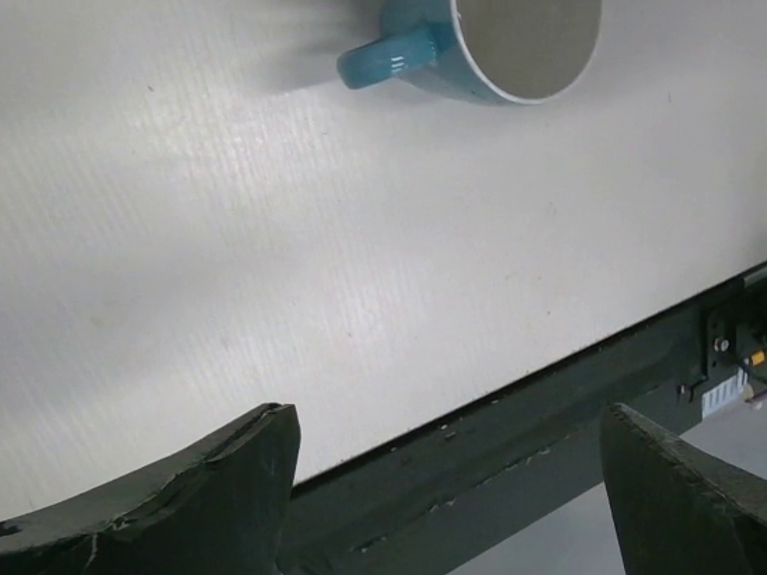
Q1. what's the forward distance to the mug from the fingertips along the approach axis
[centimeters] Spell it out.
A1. Twenty-one centimetres

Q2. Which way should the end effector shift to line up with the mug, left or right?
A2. Right

